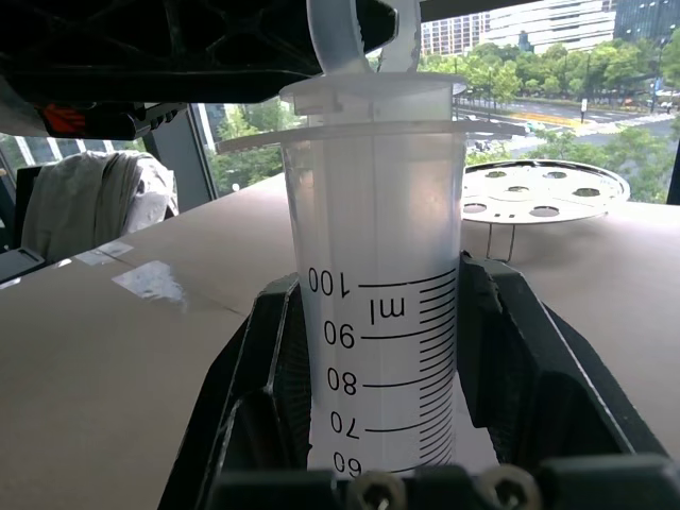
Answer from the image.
Distance, the syringe at x=377, y=299 to the surface at x=112, y=158 (inches)? Reply in plain English.

~39.9 in

Report the depth value at the surface at x=145, y=57. Give it in inches. Reply in plain English.

It's roughly 2.9 in from the lens.

Straight-line distance, the surface at x=408, y=207 to the surface at x=145, y=57 (inches)? Reply in plain English.

About 2.2 in apart.

Is the distance from the camera to the syringe at x=377, y=299 smaller than the distance from the camera to the surface at x=112, y=158? Return a boolean.

true

Taking depth into account, what's the distance between the surface at x=295, y=109 and the surface at x=386, y=117 (inches)? Reply in plain English.

About 0.6 in, straight-line.

Camera-to-surface at x=408, y=207 range (inches)? Reply in plain English.

Estimated at 2.9 in.

I need the actual distance from the surface at x=322, y=256 to the surface at x=359, y=415, not the on-screen one. Give it in inches. Reply in plain English.

1.4 in

